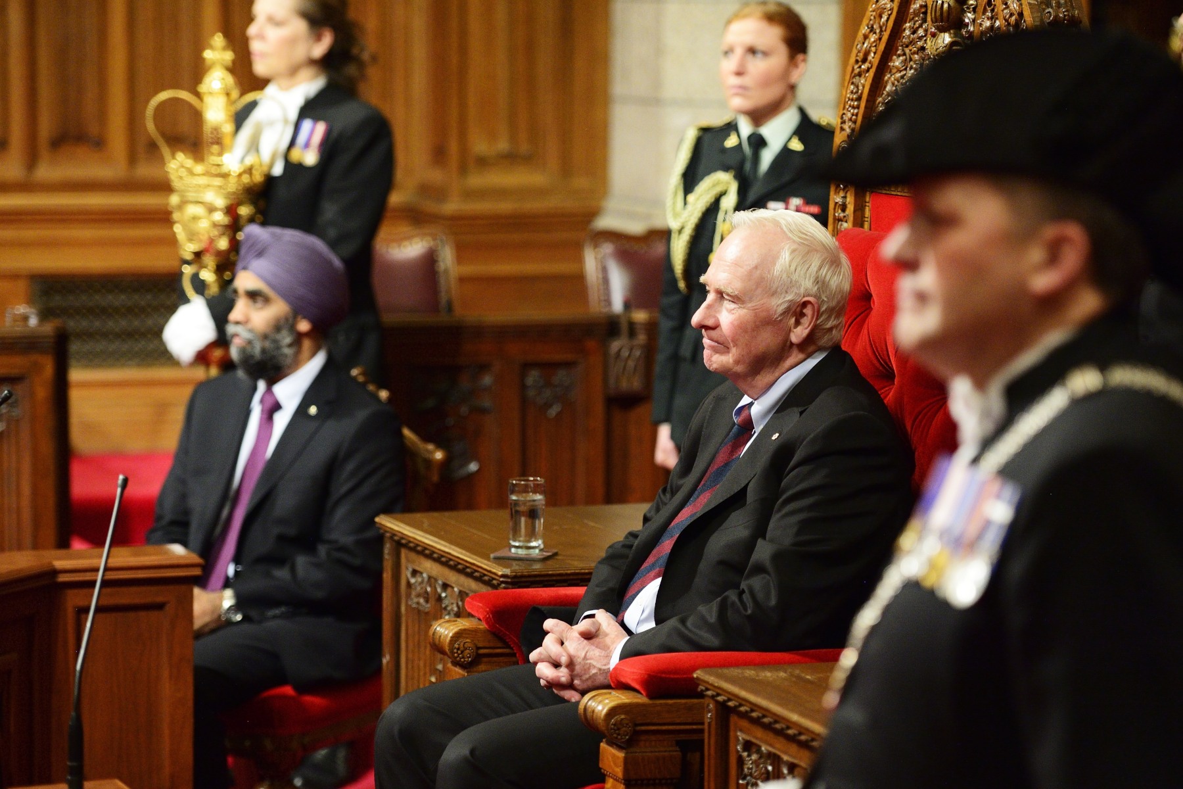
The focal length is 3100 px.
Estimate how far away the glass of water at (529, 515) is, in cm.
573.0
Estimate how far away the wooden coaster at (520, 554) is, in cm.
569.5
